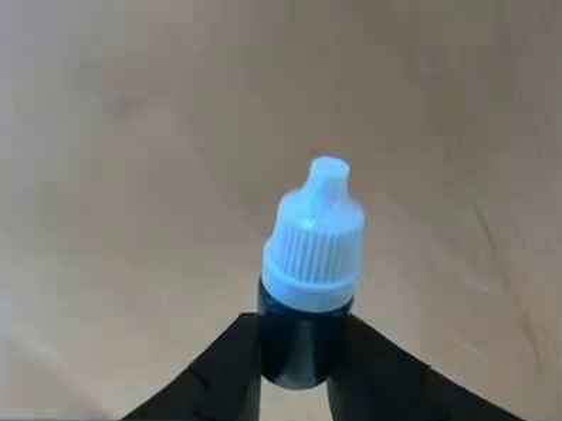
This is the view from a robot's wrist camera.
Q: Find the distance between the small dropper bottle and the camera.
A: 3.7 cm
B: 11.5 cm
C: 5.4 cm
D: 7.8 cm
A: D: 7.8 cm
Q: Tell me the width of the small dropper bottle in the real world. (Unit: centimeters)
A: 1.8 cm
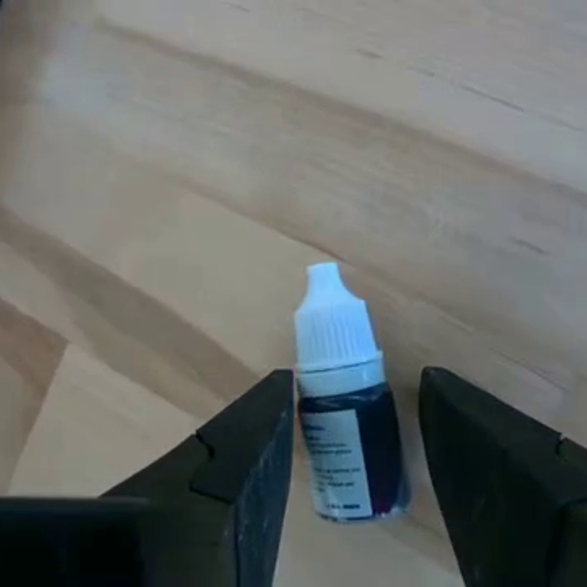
Q: Find the distance between the small bottle and the camera.
A: 4.7 cm
B: 2.2 cm
C: 9.9 cm
A: C: 9.9 cm
Q: Tell me the width of the white cap in the real world. (Unit: centimeters)
A: 1.4 cm
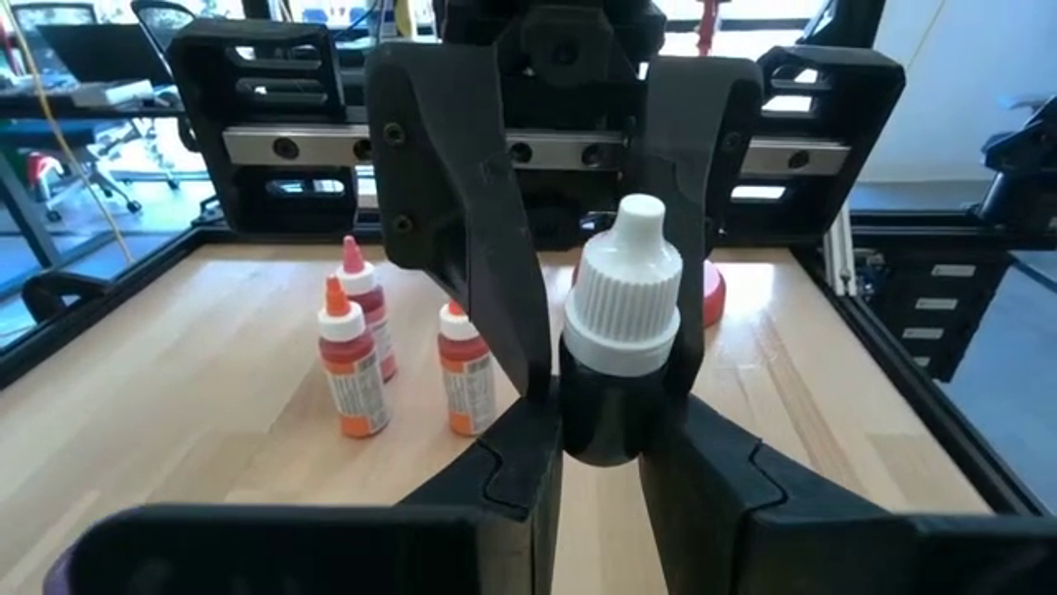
Q: Find the distance between the small bottle near x=347, y=344 and the camera.
A: 34.0 cm
B: 52.6 cm
C: 22.0 cm
A: A: 34.0 cm
Q: Tell me the width of the small bottle near x=347, y=344 in the real world.
A: 1.6 cm
B: 6.6 cm
C: 3.3 cm
D: 13.1 cm
A: C: 3.3 cm
